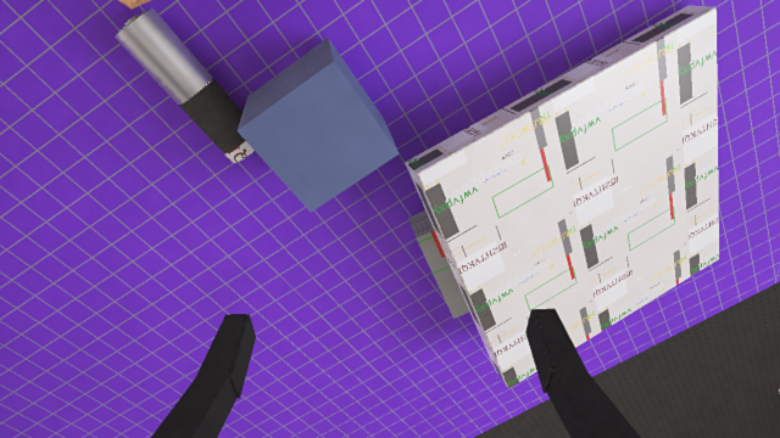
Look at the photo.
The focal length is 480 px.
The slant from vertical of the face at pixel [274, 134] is 90 deg.
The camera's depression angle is 58 deg.
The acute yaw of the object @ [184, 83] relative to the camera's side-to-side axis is 58 deg.
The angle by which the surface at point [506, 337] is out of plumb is 79 deg.
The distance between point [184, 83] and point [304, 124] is 5.3cm.
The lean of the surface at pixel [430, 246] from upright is 90 deg.
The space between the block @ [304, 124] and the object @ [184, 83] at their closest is 0.4cm.
